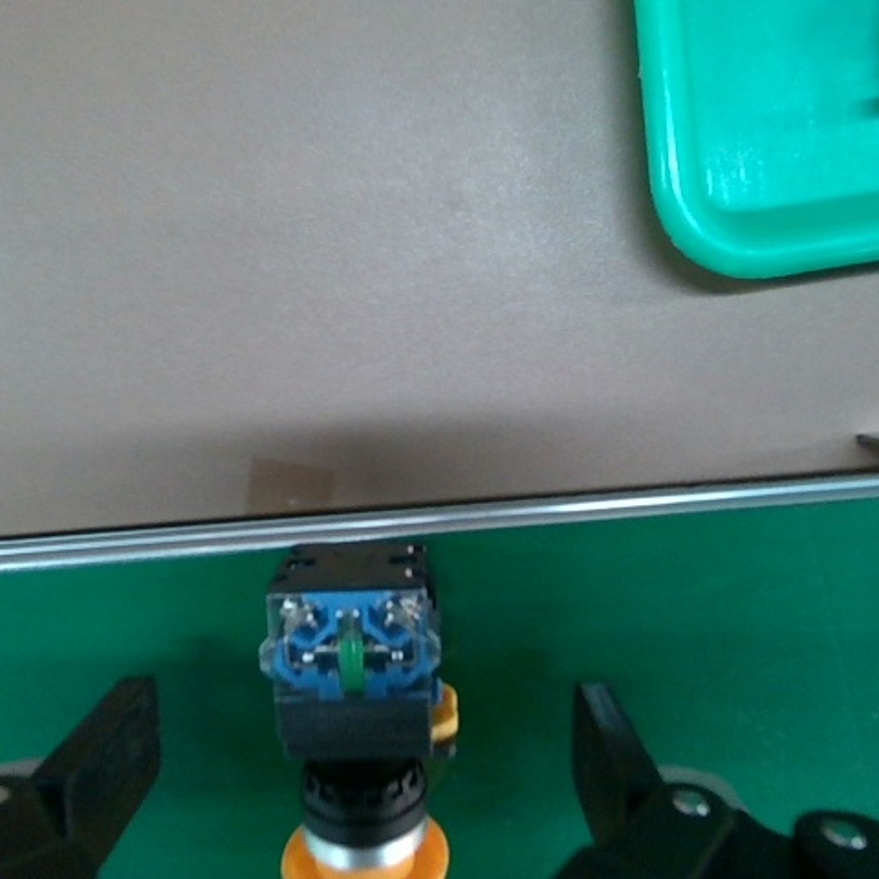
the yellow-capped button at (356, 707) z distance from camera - 13.9 cm
